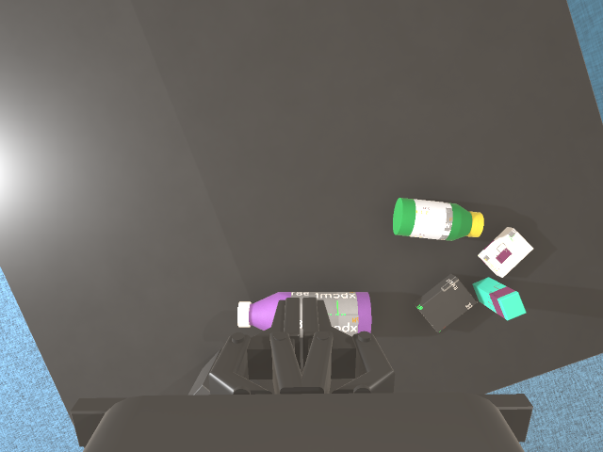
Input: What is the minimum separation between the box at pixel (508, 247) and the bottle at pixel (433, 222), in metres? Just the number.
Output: 0.03
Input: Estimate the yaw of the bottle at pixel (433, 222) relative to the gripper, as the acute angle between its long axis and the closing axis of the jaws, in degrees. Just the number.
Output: 7
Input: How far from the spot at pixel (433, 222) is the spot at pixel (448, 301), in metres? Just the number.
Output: 0.10
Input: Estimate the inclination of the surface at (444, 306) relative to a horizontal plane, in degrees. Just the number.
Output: 0
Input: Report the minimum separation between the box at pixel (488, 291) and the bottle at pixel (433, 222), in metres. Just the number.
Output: 0.06
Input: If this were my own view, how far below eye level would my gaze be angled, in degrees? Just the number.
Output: 84
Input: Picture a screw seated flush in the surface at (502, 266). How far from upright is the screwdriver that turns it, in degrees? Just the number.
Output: 0
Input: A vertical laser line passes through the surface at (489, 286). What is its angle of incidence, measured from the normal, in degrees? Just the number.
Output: 90
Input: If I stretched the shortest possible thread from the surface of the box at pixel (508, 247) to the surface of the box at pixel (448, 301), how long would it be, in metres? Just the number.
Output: 0.04
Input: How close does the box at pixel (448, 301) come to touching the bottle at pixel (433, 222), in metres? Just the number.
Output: 0.05
